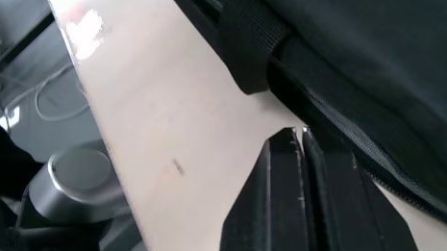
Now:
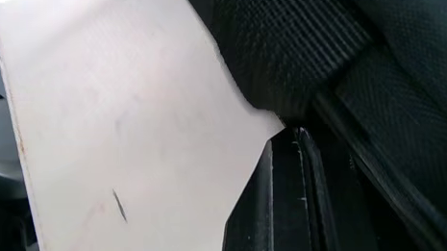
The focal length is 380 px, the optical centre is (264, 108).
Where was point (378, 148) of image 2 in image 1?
[302, 73]
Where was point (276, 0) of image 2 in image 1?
[245, 12]
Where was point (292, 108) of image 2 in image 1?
[262, 66]
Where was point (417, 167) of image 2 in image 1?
[321, 77]
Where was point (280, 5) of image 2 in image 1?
[247, 14]
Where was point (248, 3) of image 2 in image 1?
[232, 17]
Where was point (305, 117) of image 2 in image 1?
[268, 69]
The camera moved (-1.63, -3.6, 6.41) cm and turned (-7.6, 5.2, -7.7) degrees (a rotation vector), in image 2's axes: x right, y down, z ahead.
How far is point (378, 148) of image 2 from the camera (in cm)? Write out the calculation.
Same point in image 1: (302, 73)
Lens distortion: small
With the camera's turn undone = (302, 73) rotated by (7.6, -5.2, 7.7) degrees = (276, 25)
Shift in y = 25 - 148 = -123 px
Pixels from centre = 25 - 108 = -83 px
Depth = (focal length × move down - pixels from centre × move ahead) / shift = (380 × (-3.6) - (-83) × 6.41) / (-123) = (-1368 - (-532.03)) / (-123) = -835.97 / (-123) = 6.8 cm
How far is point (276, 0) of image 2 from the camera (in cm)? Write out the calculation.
Same point in image 1: (245, 12)
Lens distortion: small
With the camera's turn undone = (245, 12) rotated by (7.6, -5.2, 7.7) degrees = (226, -49)
Shift in x = 226 - 276 = -50 px
Pixels from centre = 226 - 264 = -38 px
Depth = (focal length × move right - pixels from centre × move ahead) / shift = (380 × (-1.63) - (-38) × 6.41) / (-50) = (-619.4 - (-243.58)) / (-50) = -375.82 / (-50) = 7.5 cm
